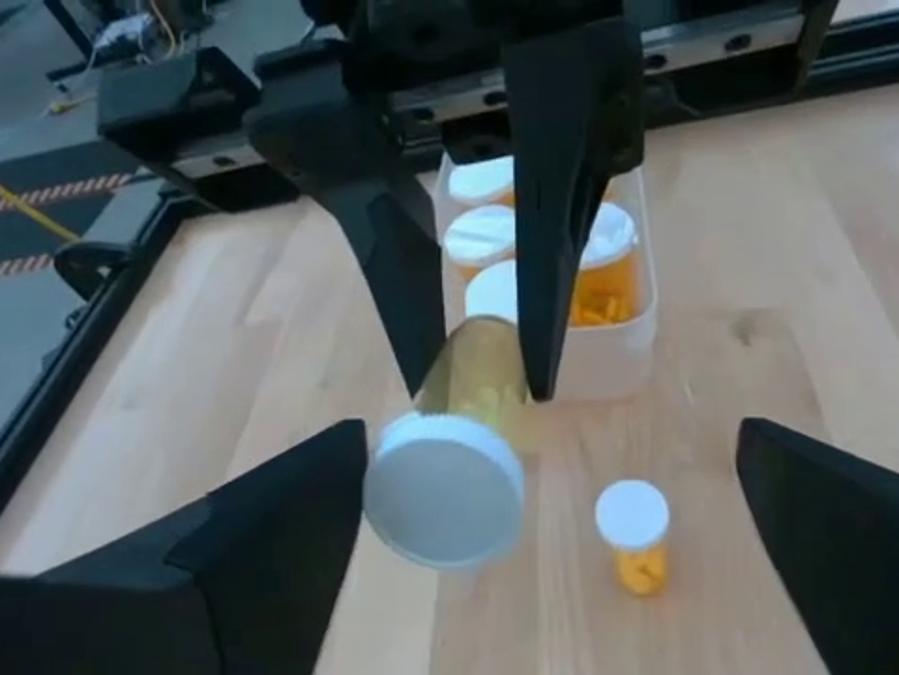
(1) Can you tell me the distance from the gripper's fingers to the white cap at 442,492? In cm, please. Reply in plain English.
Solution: Distance from the fingertips to the white cap at 442,492: 2.5 cm.
